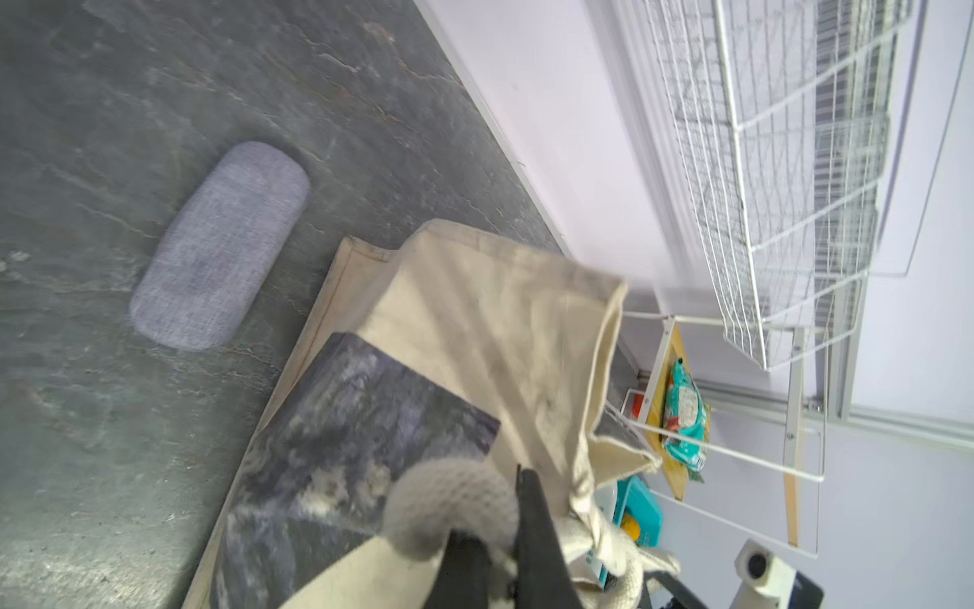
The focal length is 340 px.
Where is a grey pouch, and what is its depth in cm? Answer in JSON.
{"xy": [231, 227], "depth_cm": 25.8}
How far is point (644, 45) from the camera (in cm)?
37.7
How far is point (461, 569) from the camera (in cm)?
6.3
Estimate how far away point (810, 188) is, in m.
0.410
